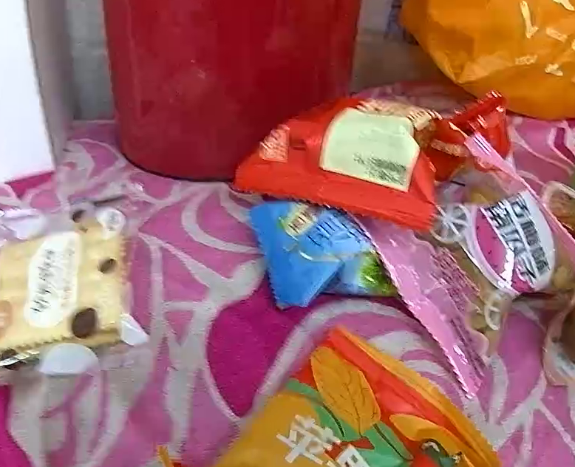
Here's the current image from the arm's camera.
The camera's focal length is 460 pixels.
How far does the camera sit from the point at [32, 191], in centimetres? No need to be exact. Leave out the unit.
21
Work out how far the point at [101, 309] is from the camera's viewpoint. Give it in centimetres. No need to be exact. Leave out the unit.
14
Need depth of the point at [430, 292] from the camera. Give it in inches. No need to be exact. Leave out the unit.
6
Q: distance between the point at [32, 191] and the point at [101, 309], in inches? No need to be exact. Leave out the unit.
4
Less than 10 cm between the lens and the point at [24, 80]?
No.
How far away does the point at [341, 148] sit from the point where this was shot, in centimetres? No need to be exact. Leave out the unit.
17
